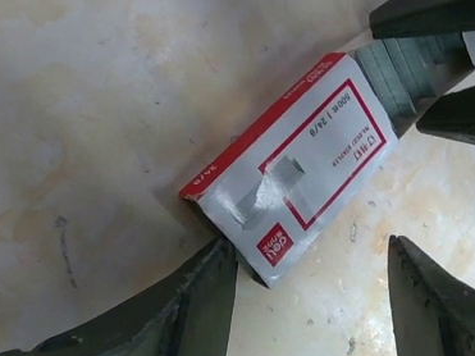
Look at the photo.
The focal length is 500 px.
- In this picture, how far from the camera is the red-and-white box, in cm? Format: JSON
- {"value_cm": 14.8}
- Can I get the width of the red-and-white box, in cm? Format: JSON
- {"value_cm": 3.8}
